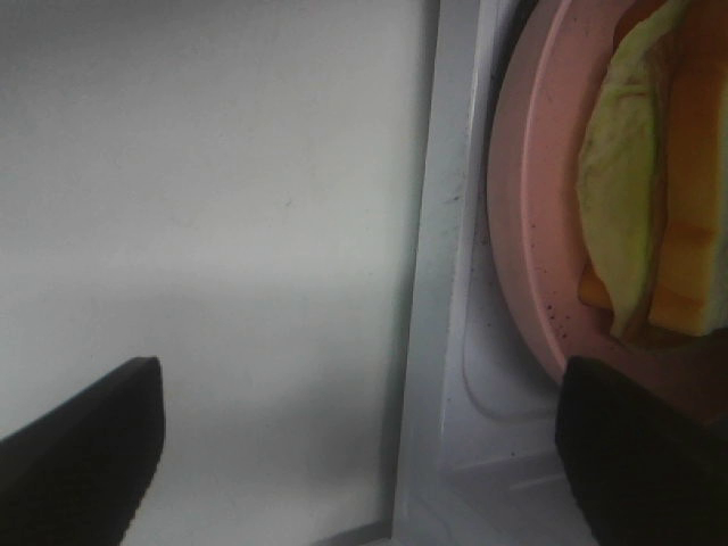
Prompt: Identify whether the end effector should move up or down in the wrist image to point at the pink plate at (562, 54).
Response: Up

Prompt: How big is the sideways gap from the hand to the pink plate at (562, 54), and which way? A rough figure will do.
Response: Right by 8 cm

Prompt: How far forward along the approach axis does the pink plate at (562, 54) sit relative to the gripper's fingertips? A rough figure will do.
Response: Approximately 13 cm

